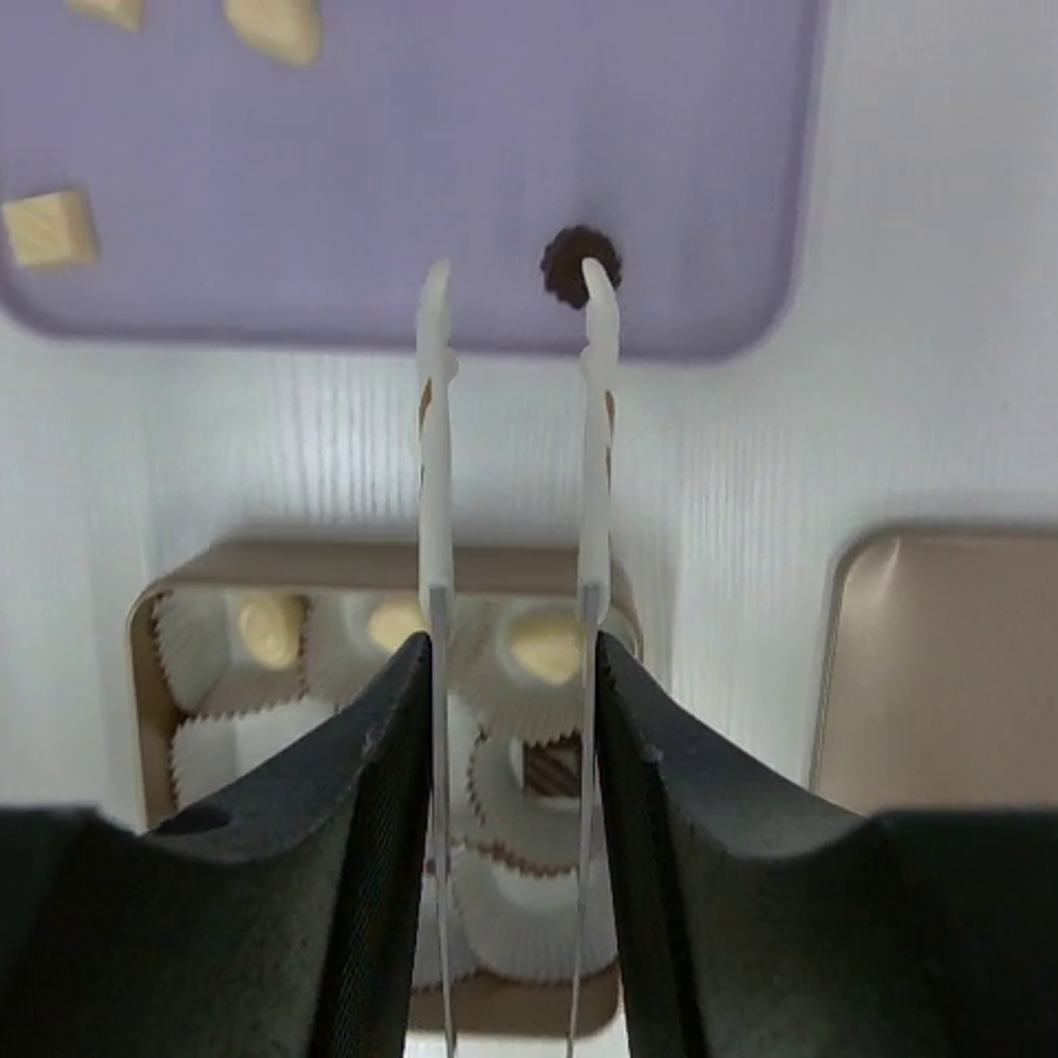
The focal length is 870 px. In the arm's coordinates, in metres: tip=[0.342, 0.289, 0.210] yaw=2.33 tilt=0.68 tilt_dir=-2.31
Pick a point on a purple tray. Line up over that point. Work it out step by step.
Purple tray: at (274, 203)
Going straight down, the gripper lands at: (545, 487)
Error right in the image ≈ -0.101 m
Error up in the image ≈ 0.108 m
Image right, in the arm's axes = (cos(yaw), sin(yaw)) = (cos(2.33), sin(2.33)) = (-0.688, 0.725)
Image up, in the arm's axes = (-sin(yaw), cos(yaw)) = (-0.725, -0.688)
Move = error right × image right + error up × image up = -0.101 × (-0.688, 0.725) + 0.108 × (-0.725, -0.688) = (-0.009, -0.148) m
Goal = tip + move = (0.342, 0.289) + (-0.009, -0.148) = (0.333, 0.141) m
Length of the move = √((-0.009)² + (-0.148)²) = 0.148 m
Lined up to begin with (within 0.02 m)? 0.148 ≥ 0.02, so no
